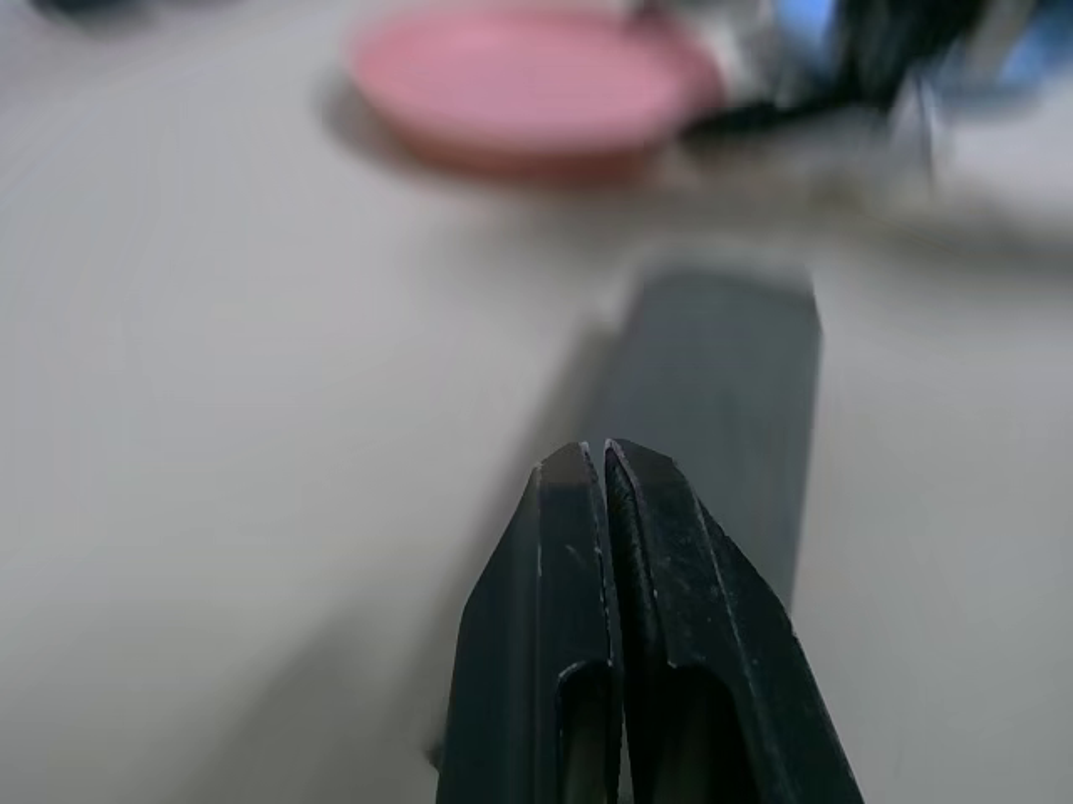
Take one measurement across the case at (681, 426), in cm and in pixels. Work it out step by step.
Physical span ~ 6.3 cm
Edge pixels: (586, 415), (811, 443)
Apparent span = sqrt((811 - 586)**2 + (443 - 415)**2) = 227 px
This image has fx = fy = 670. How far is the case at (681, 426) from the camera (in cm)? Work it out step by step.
Distance from the camera = focal length * physical span / apparent span = 670 * 6.3 / 227 = 18.6 cm
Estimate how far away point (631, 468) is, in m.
0.08
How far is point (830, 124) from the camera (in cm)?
26.7
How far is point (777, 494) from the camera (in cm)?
16.7
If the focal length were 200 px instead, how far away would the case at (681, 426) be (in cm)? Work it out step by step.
Distance from the camera = focal length * physical span / apparent span = 200 * 6.3 / 227 = 5.6 cm
